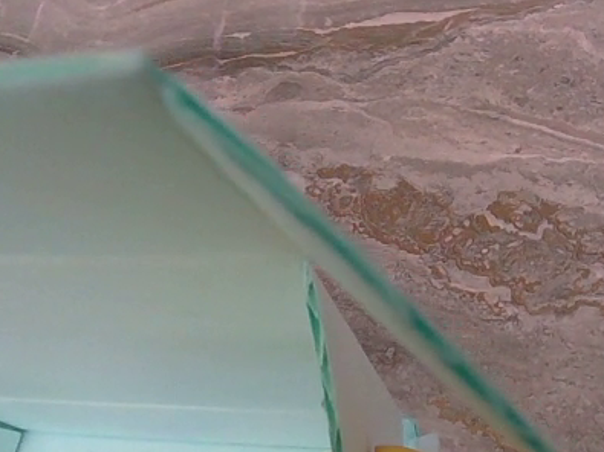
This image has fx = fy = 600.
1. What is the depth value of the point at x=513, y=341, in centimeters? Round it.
About 19 centimeters.
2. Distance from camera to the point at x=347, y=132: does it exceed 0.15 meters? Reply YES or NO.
YES.
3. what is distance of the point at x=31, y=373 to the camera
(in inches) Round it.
About 6 inches.
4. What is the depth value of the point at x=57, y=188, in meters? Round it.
About 0.08 meters.
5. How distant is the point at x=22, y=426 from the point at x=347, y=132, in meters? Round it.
About 0.16 meters.
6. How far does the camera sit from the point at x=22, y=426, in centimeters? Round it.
About 21 centimeters.
